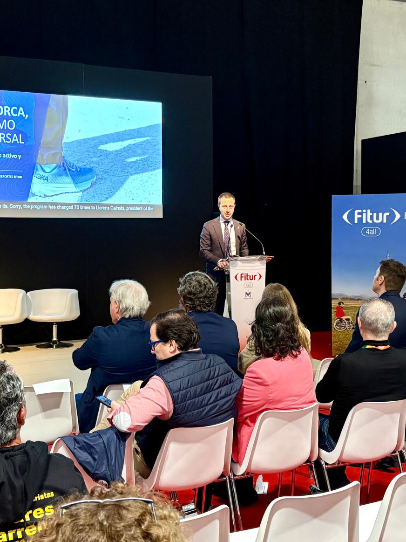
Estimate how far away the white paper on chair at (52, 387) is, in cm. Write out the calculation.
Endpoints: (33, 389), (70, 385)
Actual size ~ 19.0 cm
Size in pixels = sqrt((70 - 33)**2 + (389 - 385)**2) = 37 px
Focal length ~ 660 px
Depth = focal length * actual size / size in pixels = 660 * 19.0 / 37 = 338.9 cm
